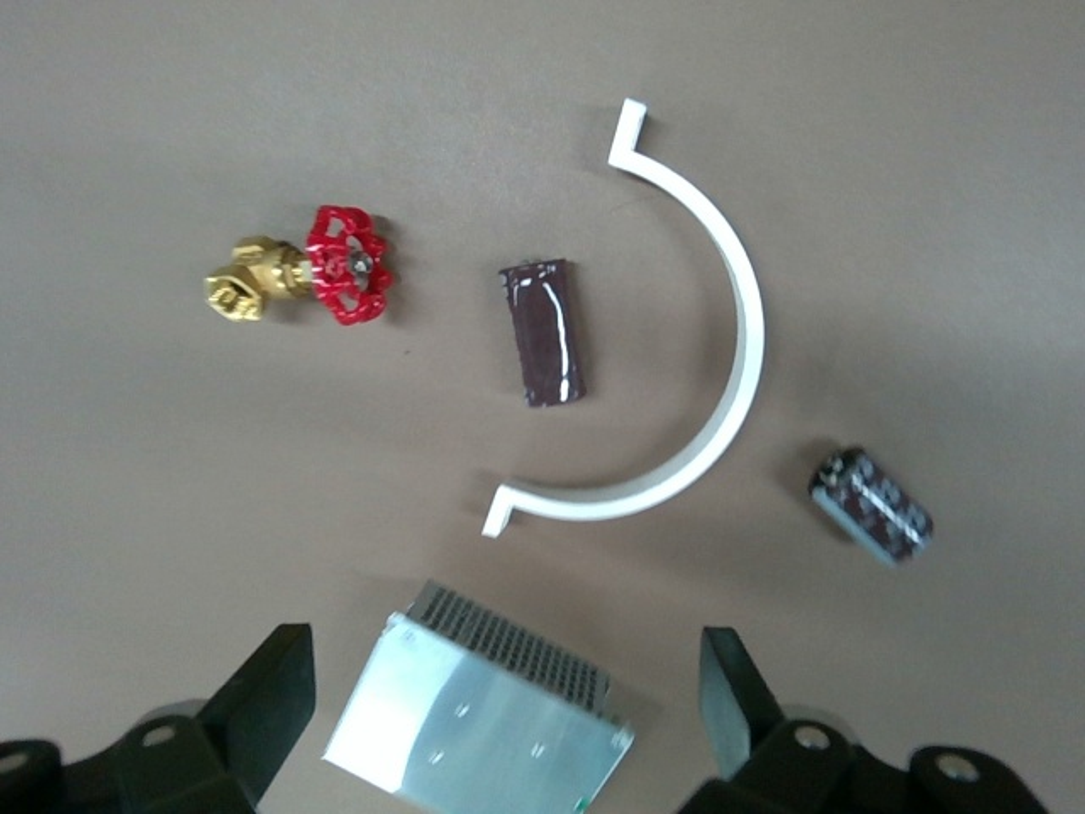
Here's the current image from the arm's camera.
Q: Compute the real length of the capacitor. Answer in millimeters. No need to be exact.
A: 64 mm
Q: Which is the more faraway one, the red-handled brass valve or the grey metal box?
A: the grey metal box
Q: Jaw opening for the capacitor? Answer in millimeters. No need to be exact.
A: 25 mm
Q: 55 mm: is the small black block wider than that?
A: no
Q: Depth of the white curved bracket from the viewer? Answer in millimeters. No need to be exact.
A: 274 mm
